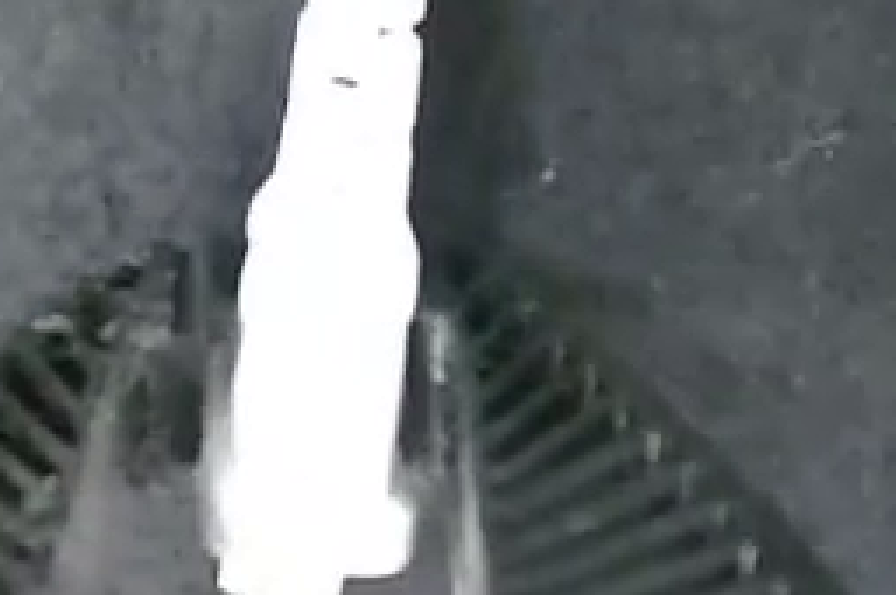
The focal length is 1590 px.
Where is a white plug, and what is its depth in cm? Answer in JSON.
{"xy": [309, 509], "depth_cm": 11.9}
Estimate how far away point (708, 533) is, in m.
0.095
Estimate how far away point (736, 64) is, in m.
0.116
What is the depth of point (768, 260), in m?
0.122
